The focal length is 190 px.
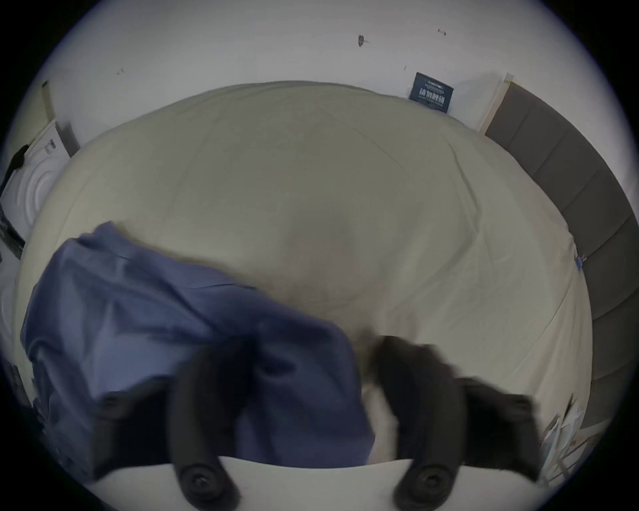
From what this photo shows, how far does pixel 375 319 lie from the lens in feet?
0.38

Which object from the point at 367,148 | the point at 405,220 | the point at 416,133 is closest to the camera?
the point at 405,220

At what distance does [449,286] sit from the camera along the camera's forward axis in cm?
12.9

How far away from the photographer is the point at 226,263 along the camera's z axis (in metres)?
0.12

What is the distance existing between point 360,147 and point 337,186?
0.09 m

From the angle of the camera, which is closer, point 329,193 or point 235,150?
point 329,193

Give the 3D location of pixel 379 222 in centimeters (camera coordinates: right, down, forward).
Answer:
(5.0, -2.8, 15.1)

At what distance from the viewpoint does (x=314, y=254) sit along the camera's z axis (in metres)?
0.13

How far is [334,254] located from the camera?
0.13m

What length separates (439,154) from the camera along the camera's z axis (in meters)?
0.23

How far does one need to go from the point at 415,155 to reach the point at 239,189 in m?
0.23

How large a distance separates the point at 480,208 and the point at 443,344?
184 mm

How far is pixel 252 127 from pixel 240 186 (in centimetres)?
13.6

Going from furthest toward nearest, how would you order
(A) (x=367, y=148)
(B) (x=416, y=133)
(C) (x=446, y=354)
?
(B) (x=416, y=133) > (A) (x=367, y=148) > (C) (x=446, y=354)

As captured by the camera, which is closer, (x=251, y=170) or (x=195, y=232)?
(x=195, y=232)

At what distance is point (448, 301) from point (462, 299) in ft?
0.05

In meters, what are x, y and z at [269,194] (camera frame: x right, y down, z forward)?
(-0.044, -0.054, 0.156)

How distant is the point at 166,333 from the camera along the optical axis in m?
0.10

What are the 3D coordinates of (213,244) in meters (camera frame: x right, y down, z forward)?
(-0.080, -0.009, 0.129)

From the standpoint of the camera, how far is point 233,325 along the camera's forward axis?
0.10 m

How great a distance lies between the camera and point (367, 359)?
0.347 feet

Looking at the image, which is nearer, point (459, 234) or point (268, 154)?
point (459, 234)

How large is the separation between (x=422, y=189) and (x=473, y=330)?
150 mm
